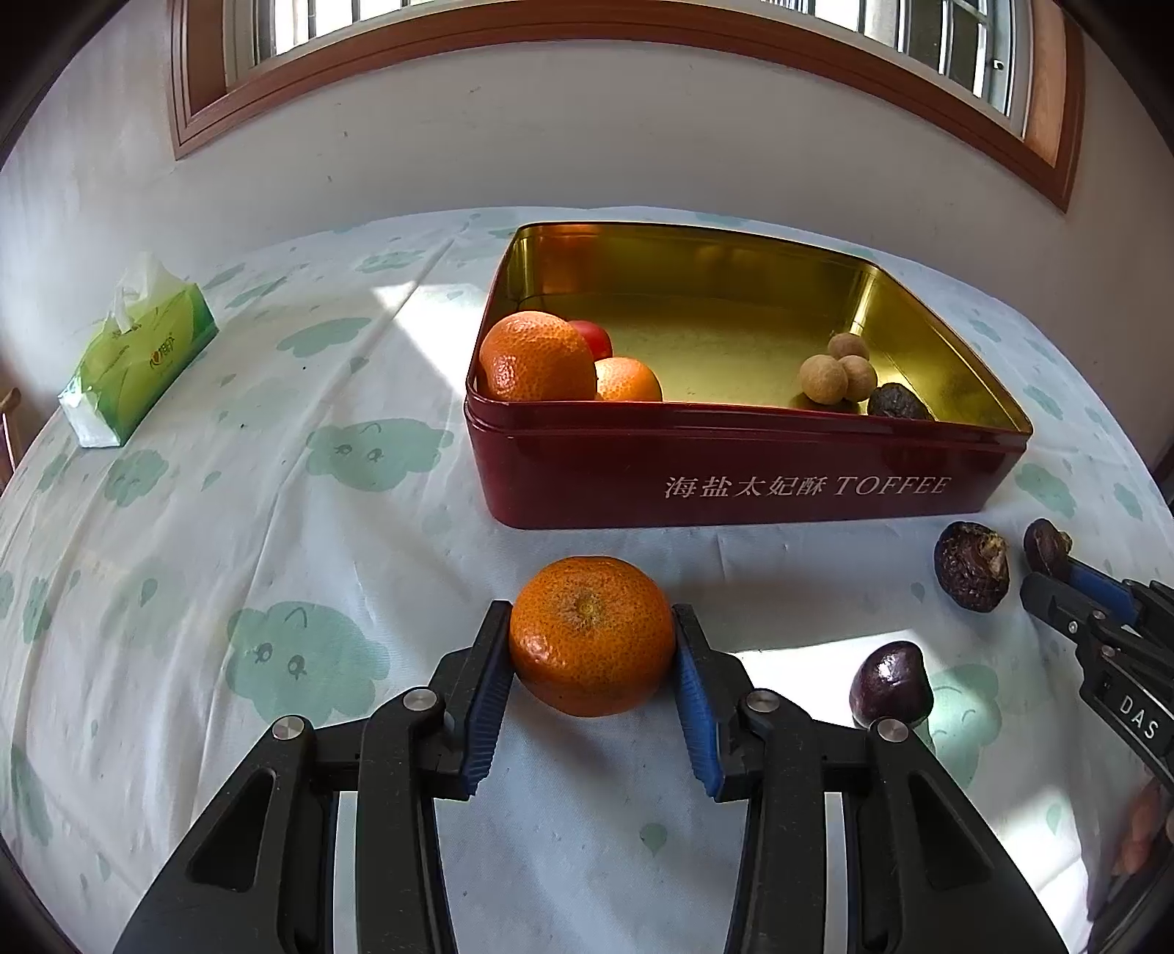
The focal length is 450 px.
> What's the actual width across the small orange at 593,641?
38 millimetres
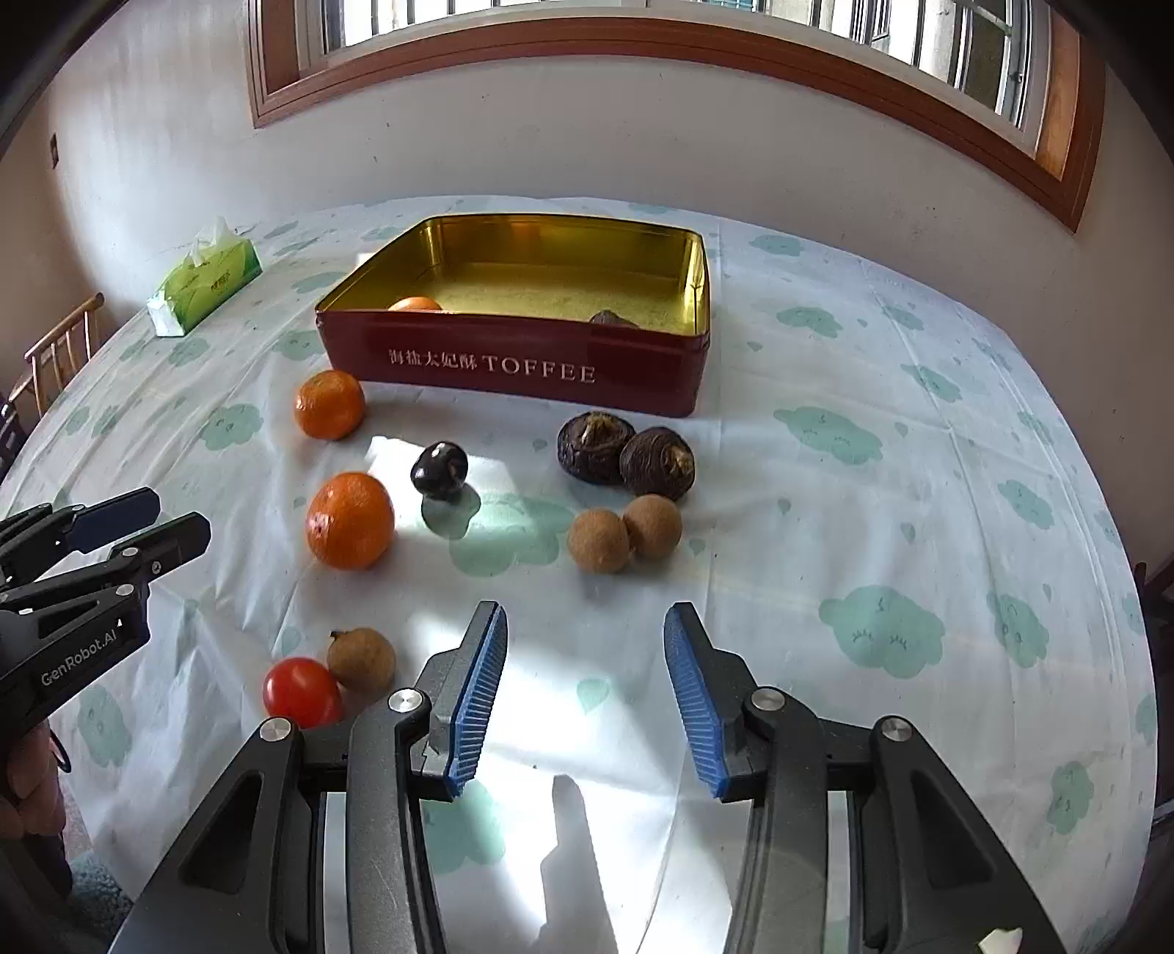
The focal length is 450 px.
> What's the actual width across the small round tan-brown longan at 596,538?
24 millimetres
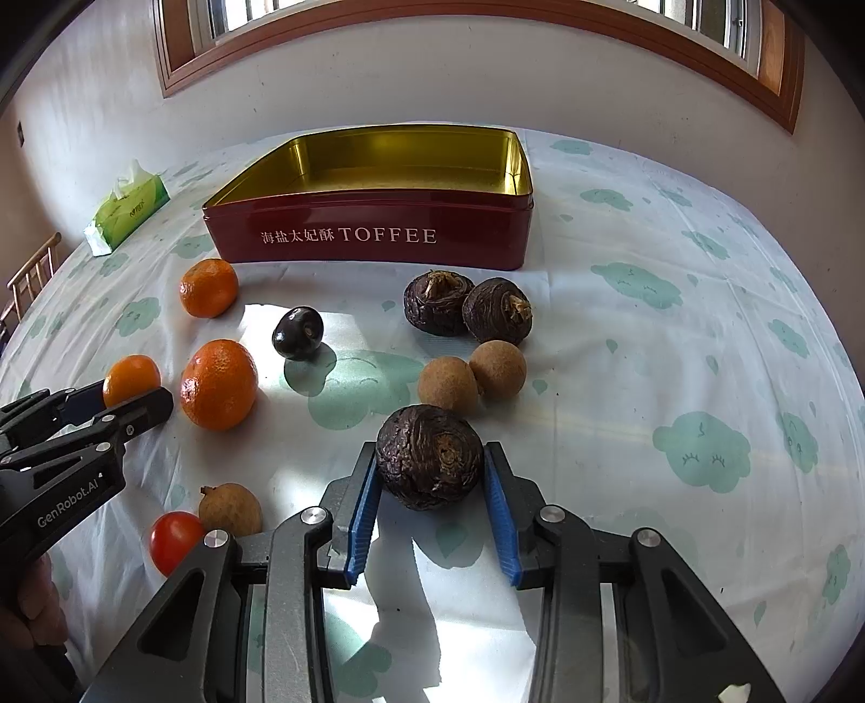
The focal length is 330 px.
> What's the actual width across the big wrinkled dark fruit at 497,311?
32 millimetres
